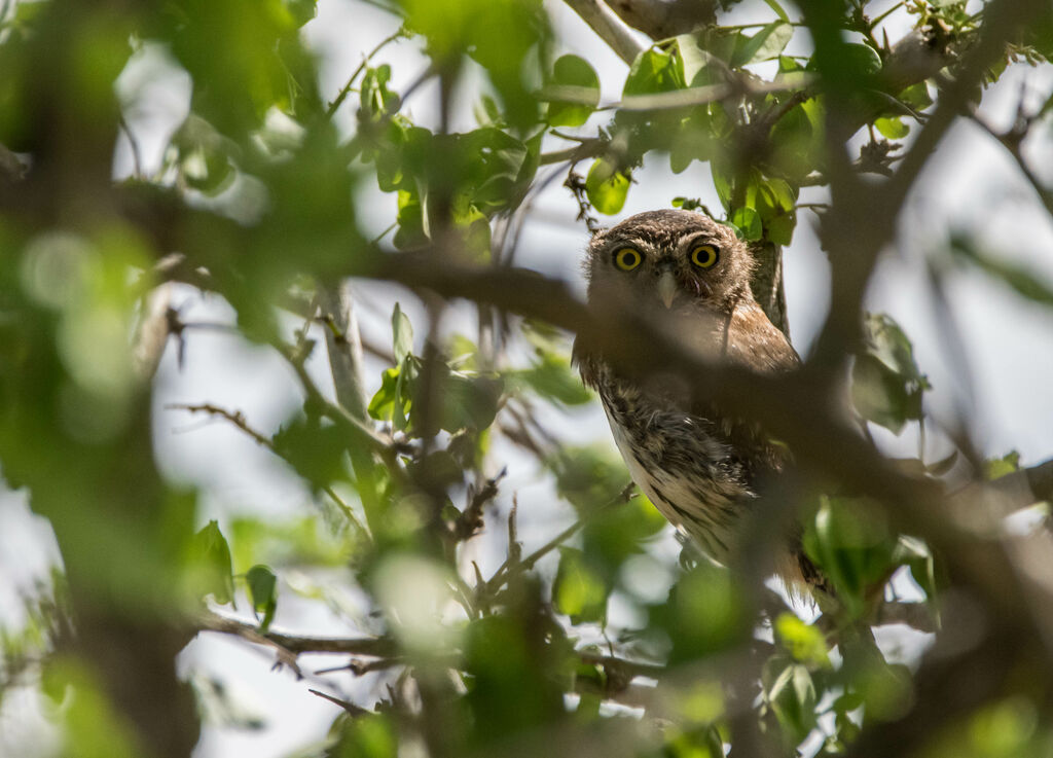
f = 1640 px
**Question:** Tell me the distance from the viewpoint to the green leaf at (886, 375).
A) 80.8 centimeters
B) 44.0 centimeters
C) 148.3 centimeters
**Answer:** B)

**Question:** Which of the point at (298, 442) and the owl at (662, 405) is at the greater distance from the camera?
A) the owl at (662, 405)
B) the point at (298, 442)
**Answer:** A)

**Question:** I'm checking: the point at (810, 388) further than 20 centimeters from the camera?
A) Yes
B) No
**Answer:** A)

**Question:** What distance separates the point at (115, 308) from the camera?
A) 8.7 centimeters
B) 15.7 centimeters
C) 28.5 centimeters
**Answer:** C)

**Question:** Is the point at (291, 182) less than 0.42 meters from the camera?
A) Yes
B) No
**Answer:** A)

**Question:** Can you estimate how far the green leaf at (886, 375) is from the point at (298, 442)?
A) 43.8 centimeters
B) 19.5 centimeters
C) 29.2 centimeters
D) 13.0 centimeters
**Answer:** B)

